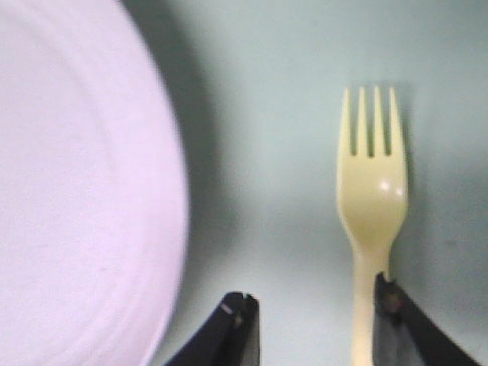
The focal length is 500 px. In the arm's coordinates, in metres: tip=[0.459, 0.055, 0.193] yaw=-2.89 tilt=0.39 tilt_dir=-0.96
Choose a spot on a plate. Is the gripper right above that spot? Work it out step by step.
Plate: pixel (85, 211)
Going straight down, the gripper lands at: (343, 273)
Offset right in the picture ≈ -0.104 m
Offset up in the picture ≈ 0.027 m
Picture right, in the arm's axes = (cos(yaw), sin(yaw)) = (cos(-2.89), sin(-2.89)) = (-0.969, -0.249)
Picture up, in the arm's axes = (-sin(yaw), cos(yaw)) = (0.249, -0.969)
Move = offset right × picture right + offset up × picture up = -0.104 × (-0.969, -0.249) + 0.027 × (0.249, -0.969) = (0.107, 0.000) m
Target = tip + move = (0.459, 0.055) + (0.107, 0.000) = (0.566, 0.055) m
Distance to move = √(0.107² + 0.000²) = 0.107 m
Lined up (within 0.02 m)? 0.107 ≥ 0.02, so no
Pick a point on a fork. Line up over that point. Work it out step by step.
Fork: pixel (371, 176)
Going straight down, the gripper lands at: (343, 273)
Offset right in the picture ≈ 0.012 m
Offset up in the picture ≈ 0.037 m
Picture right, in the arm's axes = (cos(yaw), sin(yaw)) = (cos(-2.89), sin(-2.89)) = (-0.969, -0.249)
Picture up, in the arm's axes = (-sin(yaw), cos(yaw)) = (0.249, -0.969)
Move = offset right × picture right + offset up × picture up = 0.012 × (-0.969, -0.249) + 0.037 × (0.249, -0.969) = (-0.002, -0.039) m
Target = tip + move = (0.459, 0.055) + (-0.002, -0.039) = (0.457, 0.016) m
Distance to move = √((-0.002)² + (-0.039)²) = 0.039 m
Lined up before the move (within 0.02 m)? 0.039 ≥ 0.02, so no
